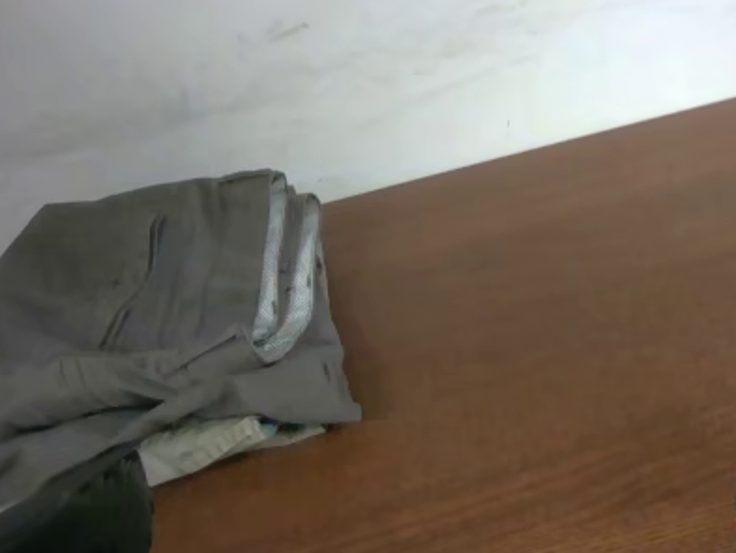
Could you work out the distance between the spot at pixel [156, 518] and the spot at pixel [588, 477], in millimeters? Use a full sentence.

As the crow flies, the spot at pixel [156, 518] to the spot at pixel [588, 477] is 232 mm.

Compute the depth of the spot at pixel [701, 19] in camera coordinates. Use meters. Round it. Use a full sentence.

The range from the camera to the spot at pixel [701, 19] is 0.55 m.

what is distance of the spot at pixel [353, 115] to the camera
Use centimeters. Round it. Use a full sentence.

Seen from the camera, the spot at pixel [353, 115] lies at a depth of 60 cm.

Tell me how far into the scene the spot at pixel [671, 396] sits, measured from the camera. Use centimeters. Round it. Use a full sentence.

Measured from the camera, the spot at pixel [671, 396] is 31 cm away.

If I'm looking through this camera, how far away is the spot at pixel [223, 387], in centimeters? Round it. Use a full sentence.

From the lens, the spot at pixel [223, 387] is about 36 cm away.

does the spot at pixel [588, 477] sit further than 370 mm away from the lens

no

